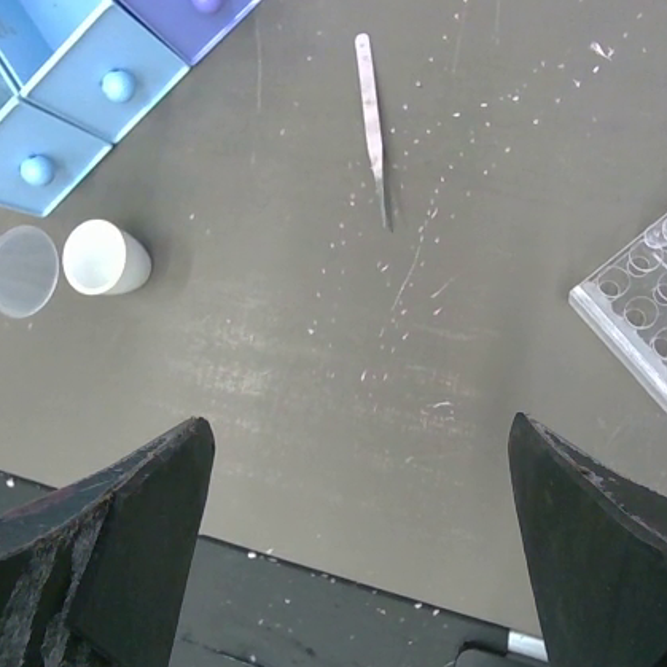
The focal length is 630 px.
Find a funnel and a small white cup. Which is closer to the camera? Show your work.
Funnel: at (13, 268), depth ≈ 43.5 cm
Small white cup: at (105, 260), depth ≈ 37.3 cm
Compare the depths: 37.3 < 43.5
Closer to the camera: small white cup
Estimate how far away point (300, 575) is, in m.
0.359
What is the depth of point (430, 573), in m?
0.339
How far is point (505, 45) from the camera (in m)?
0.347
